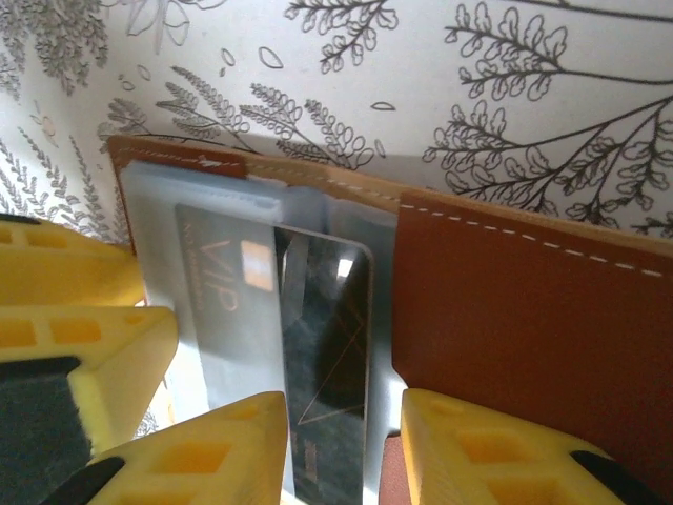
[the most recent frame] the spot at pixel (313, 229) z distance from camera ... 8.8 centimetres
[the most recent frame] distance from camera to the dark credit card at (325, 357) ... 9.2 centimetres
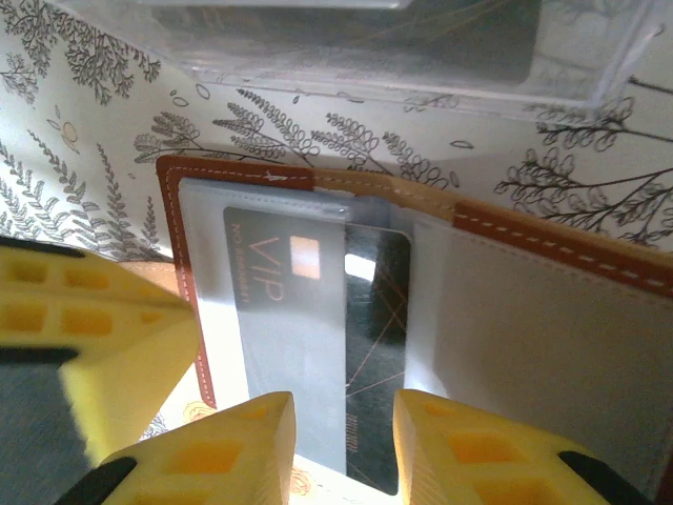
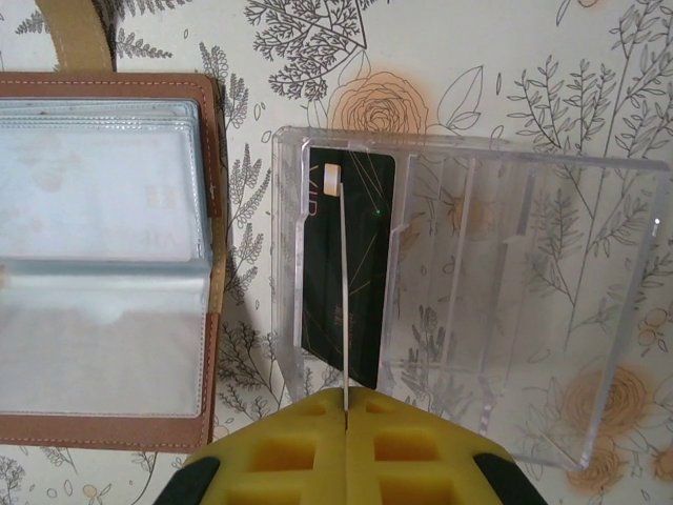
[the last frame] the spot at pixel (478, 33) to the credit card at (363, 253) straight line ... 9.6 centimetres
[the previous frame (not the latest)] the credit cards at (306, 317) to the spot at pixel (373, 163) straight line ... 4.3 centimetres
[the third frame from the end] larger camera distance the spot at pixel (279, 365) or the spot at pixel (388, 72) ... The spot at pixel (279, 365)
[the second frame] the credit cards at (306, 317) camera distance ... 10.9 centimetres
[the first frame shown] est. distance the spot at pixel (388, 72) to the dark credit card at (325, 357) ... 6.0 centimetres
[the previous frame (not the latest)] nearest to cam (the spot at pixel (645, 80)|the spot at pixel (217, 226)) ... The spot at pixel (645, 80)
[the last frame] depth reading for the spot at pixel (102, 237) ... 17.0 centimetres
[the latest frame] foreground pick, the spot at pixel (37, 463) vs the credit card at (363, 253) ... The credit card at (363, 253)
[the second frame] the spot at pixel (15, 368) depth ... 7.3 centimetres
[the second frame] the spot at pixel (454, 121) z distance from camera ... 9.0 centimetres
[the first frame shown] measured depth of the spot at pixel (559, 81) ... 6.1 centimetres
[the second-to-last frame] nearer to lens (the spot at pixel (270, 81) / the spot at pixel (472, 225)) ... The spot at pixel (472, 225)
